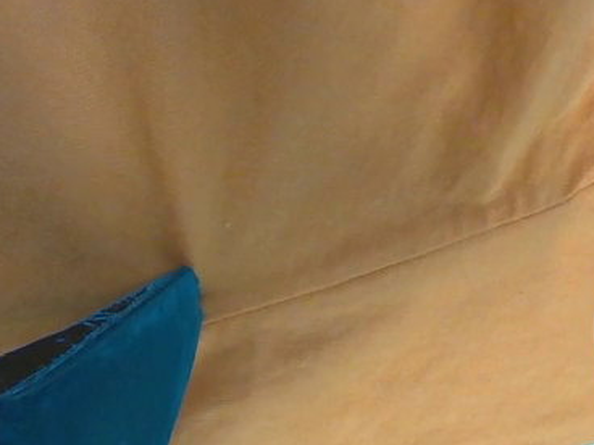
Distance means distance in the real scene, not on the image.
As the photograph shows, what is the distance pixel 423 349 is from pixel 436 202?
0.046 m

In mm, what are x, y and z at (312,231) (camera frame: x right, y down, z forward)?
(4, 2, 164)

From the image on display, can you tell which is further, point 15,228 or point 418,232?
point 418,232

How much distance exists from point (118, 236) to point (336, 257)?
50mm

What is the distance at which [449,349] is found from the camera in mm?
196

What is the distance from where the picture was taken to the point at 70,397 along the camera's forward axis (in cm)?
9.7

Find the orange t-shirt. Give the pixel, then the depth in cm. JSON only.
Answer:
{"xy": [349, 26], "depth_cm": 14.3}

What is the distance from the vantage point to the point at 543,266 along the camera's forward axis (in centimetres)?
19.3

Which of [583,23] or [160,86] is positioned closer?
[160,86]

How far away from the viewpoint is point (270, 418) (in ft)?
0.608

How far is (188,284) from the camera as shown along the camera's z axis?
14.7 centimetres

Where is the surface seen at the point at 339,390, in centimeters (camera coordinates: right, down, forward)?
(1.2, 4.5, 18.9)

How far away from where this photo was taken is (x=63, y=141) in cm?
13.7

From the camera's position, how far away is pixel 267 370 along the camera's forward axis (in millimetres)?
178

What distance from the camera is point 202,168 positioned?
0.148m

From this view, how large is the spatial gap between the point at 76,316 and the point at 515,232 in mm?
110

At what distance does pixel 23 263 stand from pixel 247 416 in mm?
69

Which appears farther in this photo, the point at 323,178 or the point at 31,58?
the point at 323,178
